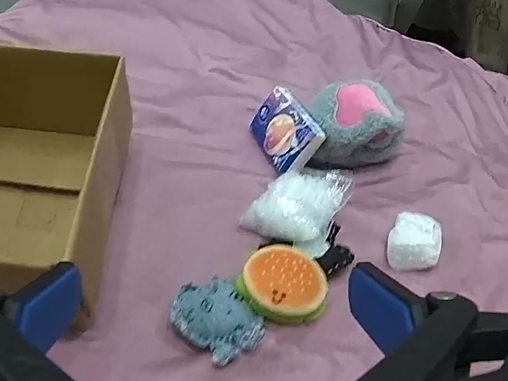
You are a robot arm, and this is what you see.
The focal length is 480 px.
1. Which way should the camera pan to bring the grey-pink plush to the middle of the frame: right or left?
Right.
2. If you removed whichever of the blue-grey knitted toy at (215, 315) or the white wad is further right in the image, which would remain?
The blue-grey knitted toy.
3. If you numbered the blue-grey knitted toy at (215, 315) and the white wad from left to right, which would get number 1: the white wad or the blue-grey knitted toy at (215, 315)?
The blue-grey knitted toy.
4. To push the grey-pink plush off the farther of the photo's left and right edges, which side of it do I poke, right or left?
Right.
